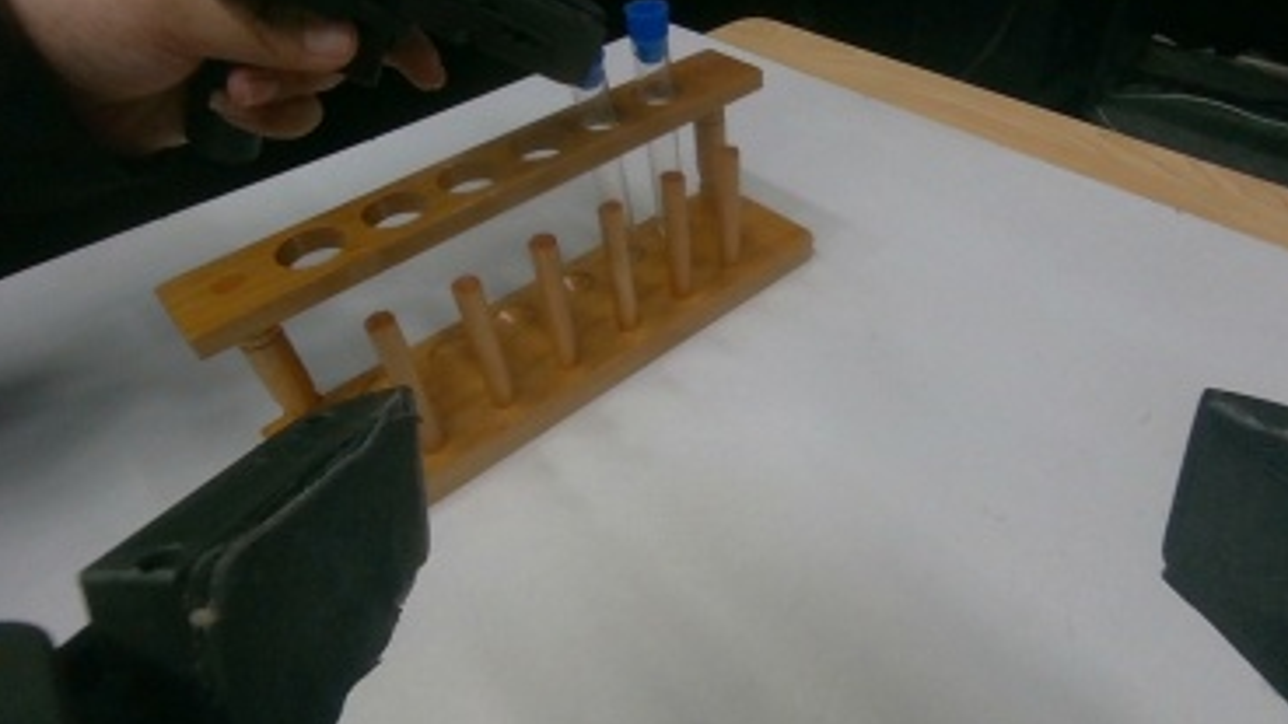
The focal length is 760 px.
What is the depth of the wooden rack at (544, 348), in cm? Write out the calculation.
Real size ≈ 10.5 cm
Edges: (448, 158), (561, 418)
Size in the image = sqrt((561 - 448)^2 + (418 - 158)^2) = 283 px
Depth = focal length * real size / size in the image = 760 * 10.5 / 283 = 28.2 cm
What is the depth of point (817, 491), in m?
0.272
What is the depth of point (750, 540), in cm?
25.9
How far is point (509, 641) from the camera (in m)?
0.237
